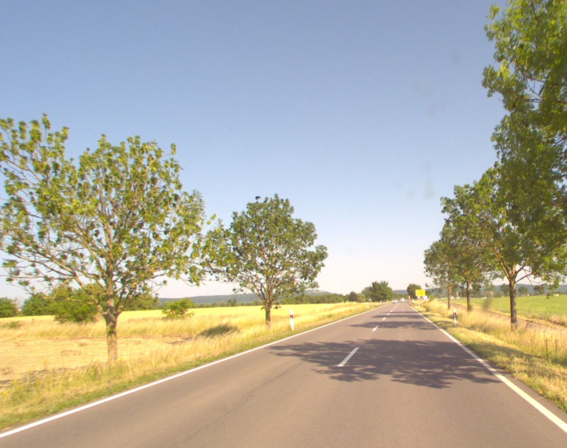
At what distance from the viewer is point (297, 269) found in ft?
87.4

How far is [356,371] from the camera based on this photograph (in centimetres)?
912

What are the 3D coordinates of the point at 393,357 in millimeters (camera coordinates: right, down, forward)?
(2845, 3387, 11084)

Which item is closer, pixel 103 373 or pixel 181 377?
pixel 181 377

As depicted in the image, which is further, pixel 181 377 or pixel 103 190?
pixel 103 190

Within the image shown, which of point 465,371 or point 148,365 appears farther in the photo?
point 148,365

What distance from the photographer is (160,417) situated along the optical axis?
20.6 feet

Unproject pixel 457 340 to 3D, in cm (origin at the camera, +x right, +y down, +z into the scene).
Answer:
(625, 404, 1492)

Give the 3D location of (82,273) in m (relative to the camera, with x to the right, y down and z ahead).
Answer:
(-4.96, 1.38, 13.24)

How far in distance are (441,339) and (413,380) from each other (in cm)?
874

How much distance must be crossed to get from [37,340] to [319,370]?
140 feet

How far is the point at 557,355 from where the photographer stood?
10814 mm

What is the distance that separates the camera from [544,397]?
18.8 ft

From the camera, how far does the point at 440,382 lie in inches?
289

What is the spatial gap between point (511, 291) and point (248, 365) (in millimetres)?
14510

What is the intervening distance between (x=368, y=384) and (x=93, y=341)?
128 feet

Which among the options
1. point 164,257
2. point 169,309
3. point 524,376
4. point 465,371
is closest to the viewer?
point 524,376

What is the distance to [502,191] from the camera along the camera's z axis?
8008 millimetres

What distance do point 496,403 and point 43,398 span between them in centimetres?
739

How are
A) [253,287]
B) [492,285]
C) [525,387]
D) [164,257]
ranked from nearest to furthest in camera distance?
[525,387], [164,257], [253,287], [492,285]

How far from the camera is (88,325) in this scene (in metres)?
50.3

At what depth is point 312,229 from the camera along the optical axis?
2803 centimetres

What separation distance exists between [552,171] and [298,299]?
83.4 ft
